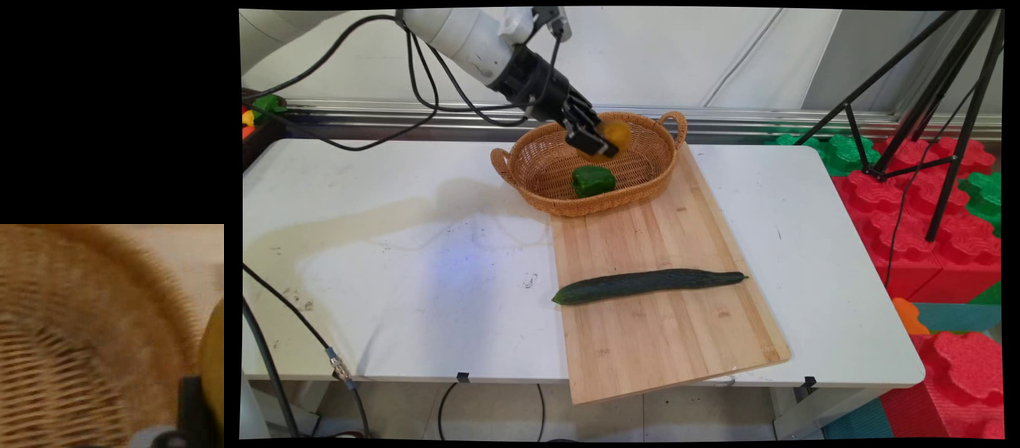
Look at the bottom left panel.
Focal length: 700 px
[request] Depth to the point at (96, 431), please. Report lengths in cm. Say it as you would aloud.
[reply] Thirty-nine centimetres.
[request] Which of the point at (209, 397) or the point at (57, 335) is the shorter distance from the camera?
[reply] The point at (209, 397).
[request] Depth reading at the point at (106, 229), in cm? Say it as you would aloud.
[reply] Thirty-seven centimetres.
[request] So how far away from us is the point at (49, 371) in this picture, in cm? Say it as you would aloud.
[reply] Forty-one centimetres.
